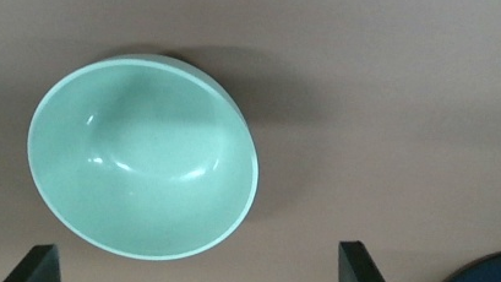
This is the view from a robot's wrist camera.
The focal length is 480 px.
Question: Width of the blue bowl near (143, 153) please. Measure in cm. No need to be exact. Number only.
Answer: 13

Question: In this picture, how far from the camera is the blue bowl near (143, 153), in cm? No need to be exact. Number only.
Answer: 32

